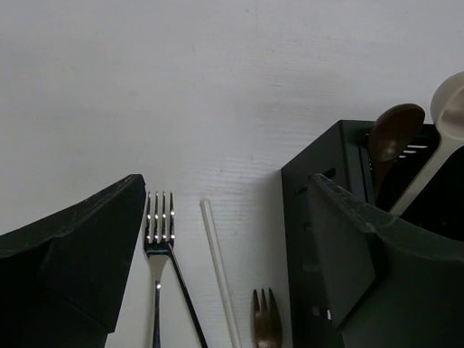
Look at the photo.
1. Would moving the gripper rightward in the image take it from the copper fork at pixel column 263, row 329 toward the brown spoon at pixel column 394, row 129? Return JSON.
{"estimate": "yes"}
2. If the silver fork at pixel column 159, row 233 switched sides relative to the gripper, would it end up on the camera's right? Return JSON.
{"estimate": "yes"}
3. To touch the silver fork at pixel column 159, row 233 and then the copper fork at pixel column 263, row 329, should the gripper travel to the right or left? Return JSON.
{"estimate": "right"}
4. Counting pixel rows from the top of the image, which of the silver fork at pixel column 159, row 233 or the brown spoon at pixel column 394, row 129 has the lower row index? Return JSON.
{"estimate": "the brown spoon"}
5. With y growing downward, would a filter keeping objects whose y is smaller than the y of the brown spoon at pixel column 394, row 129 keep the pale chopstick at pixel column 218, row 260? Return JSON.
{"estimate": "no"}
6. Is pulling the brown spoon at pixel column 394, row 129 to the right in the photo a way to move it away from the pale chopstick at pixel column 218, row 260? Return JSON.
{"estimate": "yes"}
